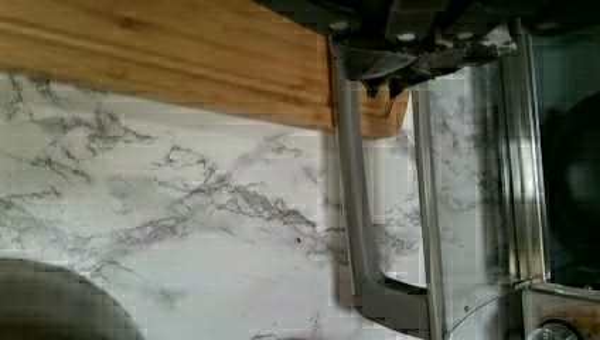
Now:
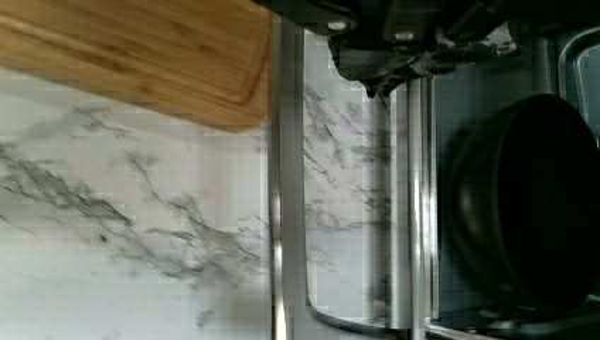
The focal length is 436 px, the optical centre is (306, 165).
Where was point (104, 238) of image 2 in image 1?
[298, 240]
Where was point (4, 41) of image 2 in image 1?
[223, 94]
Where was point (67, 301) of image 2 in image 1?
[280, 292]
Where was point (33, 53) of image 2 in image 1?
[243, 100]
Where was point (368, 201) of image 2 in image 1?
[480, 183]
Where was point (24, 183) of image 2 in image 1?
[241, 203]
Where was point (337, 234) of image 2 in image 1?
[461, 214]
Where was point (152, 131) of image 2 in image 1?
[319, 147]
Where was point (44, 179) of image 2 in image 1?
[253, 198]
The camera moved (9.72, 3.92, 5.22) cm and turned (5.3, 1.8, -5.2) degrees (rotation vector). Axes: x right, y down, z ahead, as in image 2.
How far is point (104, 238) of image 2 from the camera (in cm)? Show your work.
Match in image 1: (298, 240)
Lens distortion: small
Without the rotation = (298, 240) rotated by (-5.3, -1.8, 5.2) degrees = (275, 281)
Disparity in x = 275 - 104 = 171 px
Pixels from centre = 275 - 306 = -31 px
Depth = (focal length * move right - pixels from centre * move ahead) / disparity = (436 * 9.72 - (-31) * 5.22) / 171 = (4237.92 - (-161.82)) / 171 = 4399.74 / 171 = 25.7 cm
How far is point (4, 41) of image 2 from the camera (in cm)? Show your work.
Match in image 1: (223, 94)
Lens distortion: small
Without the rotation = (223, 94) rotated by (-5.3, -1.8, 5.2) degrees = (215, 127)
Disparity in x = 215 - 4 = 211 px
Pixels from centre = 215 - 306 = -91 px
Depth = (focal length * move right - pixels from centre * move ahead) / disparity = (436 * 9.72 - (-91) * 5.22) / 211 = (4237.92 - (-475.02)) / 211 = 4712.94 / 211 = 22.3 cm
